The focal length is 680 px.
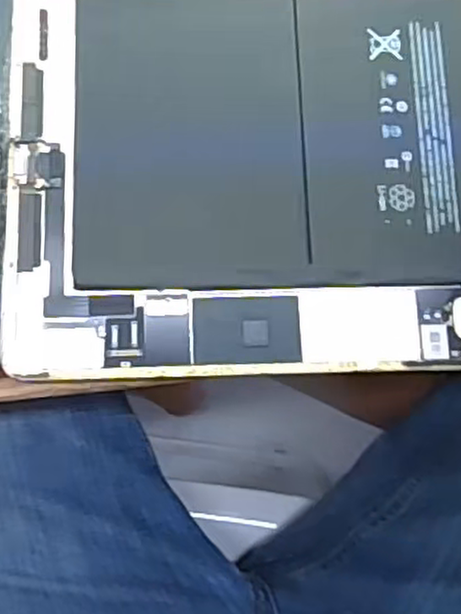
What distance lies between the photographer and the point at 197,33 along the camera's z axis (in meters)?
0.27

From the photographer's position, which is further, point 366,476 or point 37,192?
point 366,476

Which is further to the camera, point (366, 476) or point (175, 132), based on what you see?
point (366, 476)

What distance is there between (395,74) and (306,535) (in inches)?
13.39

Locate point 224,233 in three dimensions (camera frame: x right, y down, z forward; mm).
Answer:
(-3, -30, 269)

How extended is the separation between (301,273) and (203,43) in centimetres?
10.4

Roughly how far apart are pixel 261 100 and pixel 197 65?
1.21 inches

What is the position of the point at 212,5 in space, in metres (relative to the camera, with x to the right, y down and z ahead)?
(-0.007, -0.129, 0.274)

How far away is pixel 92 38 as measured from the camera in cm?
26.6

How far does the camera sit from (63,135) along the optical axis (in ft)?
0.86

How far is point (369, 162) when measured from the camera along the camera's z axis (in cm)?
27.6

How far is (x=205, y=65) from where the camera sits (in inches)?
10.70

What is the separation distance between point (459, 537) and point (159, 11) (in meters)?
0.38

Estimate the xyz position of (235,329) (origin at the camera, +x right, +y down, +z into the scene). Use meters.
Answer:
(0.002, 0.007, 0.266)

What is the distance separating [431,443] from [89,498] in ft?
0.84

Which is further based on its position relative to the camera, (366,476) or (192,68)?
(366,476)

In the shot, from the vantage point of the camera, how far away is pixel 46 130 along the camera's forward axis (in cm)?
26.0

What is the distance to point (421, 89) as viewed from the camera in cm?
28.1

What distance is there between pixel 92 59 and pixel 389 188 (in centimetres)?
13.3

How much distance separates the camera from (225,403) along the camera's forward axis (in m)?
1.02

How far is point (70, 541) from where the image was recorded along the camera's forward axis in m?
0.41
